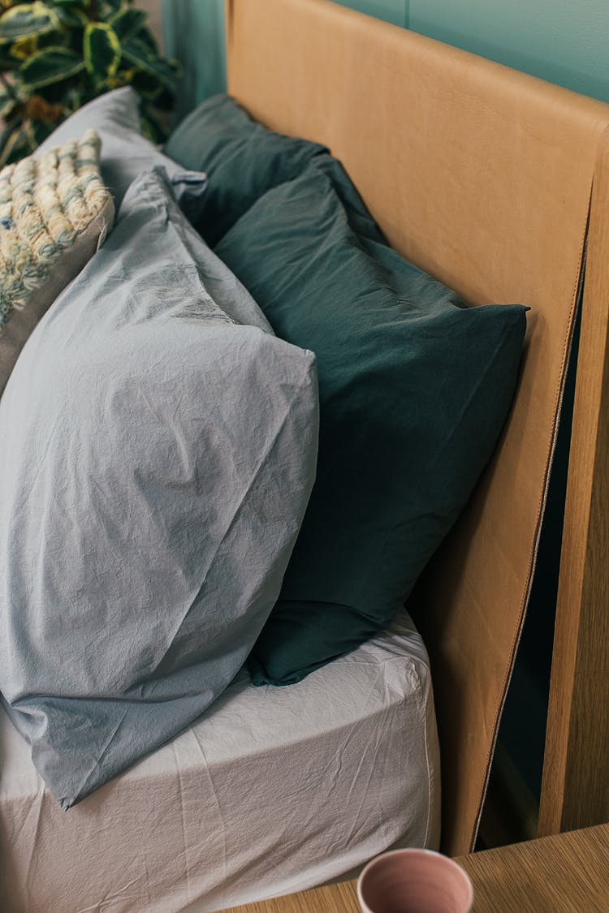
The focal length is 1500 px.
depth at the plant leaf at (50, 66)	2987 mm
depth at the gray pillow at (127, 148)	2009 mm
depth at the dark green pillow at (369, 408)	1454 mm
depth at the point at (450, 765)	1578 mm
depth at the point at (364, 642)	1531 mm
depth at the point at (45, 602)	1414 mm
